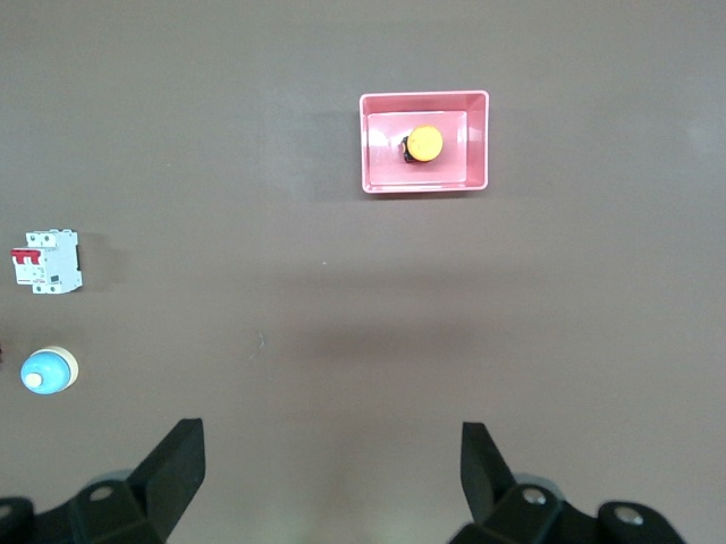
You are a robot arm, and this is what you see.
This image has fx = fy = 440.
- greater camera distance (the spot at x=598, y=277, the spot at x=60, y=523): spot at x=598, y=277
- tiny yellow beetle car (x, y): not in frame
- camera depth of the pink box (centimetres): 51
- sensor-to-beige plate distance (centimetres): not in frame
